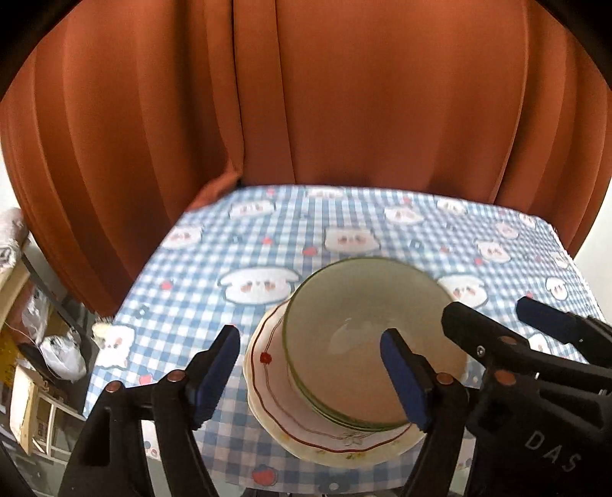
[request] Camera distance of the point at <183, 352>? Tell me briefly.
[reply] 25.5 centimeters.
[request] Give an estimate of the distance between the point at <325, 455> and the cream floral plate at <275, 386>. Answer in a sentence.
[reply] It comes to 7.5 centimeters.
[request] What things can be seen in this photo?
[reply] A green-rimmed dish, a cream plate with a floral pattern, a blue and white checked tablecloth with cartoon animals, a rust-orange curtain, a cluttered shelf on the left and black gripper parts.
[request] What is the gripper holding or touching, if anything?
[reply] The gripper doesn't clearly hold anything, though one of its fingers is in front of the green-rimmed dish.
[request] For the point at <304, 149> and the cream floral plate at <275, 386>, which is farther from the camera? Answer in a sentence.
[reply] The point at <304, 149> is the more distant one.
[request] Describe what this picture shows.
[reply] A black gripper reaches over a table with a blue checked cloth, where a green-rimmed dish sits on a cream plate with a floral pattern in front of a rust-orange curtain.
